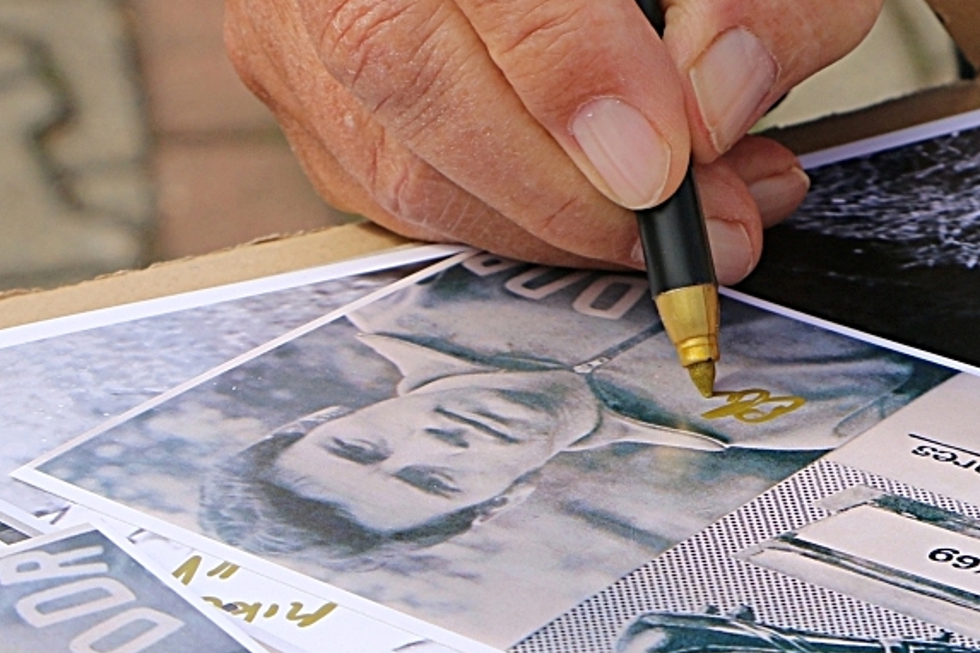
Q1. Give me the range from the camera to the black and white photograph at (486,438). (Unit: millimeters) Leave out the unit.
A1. 514

